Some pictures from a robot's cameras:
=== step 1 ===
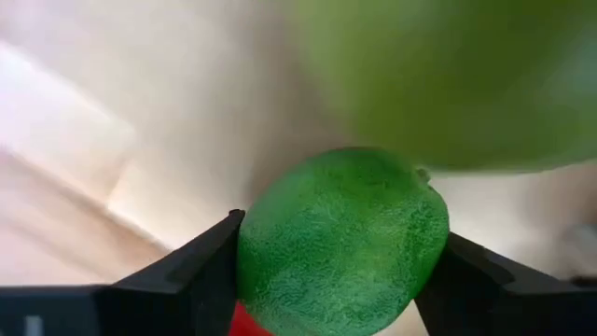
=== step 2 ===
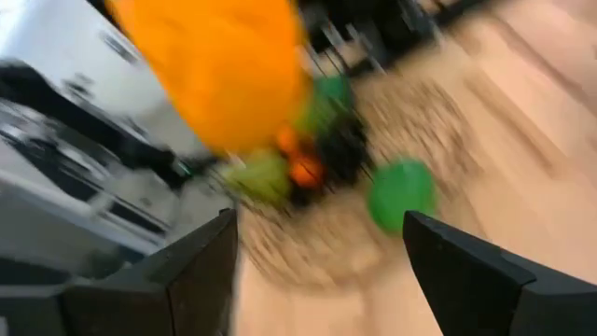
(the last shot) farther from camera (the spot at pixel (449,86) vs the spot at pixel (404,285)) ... the spot at pixel (449,86)
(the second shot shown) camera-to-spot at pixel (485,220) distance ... 29.7 cm
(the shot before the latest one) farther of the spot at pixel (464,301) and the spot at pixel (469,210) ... the spot at pixel (469,210)
